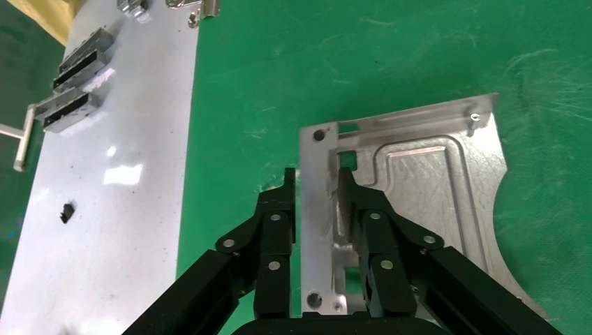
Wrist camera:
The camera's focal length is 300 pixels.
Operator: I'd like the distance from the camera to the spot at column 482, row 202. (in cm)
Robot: 16.5 centimetres
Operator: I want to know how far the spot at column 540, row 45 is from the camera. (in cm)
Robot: 17.6 centimetres
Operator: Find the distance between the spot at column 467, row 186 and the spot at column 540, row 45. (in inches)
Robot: 3.7 inches
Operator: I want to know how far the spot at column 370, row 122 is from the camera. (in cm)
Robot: 19.2 centimetres
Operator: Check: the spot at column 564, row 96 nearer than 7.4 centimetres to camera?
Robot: no
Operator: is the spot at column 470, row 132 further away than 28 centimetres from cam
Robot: no
